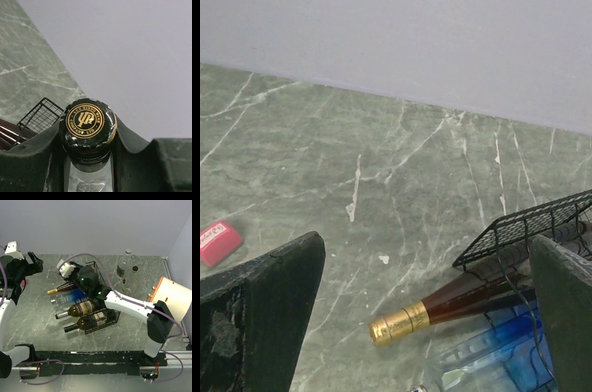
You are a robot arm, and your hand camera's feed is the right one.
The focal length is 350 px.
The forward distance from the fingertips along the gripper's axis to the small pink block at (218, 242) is 10.9 cm.
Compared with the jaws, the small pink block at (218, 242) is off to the left.
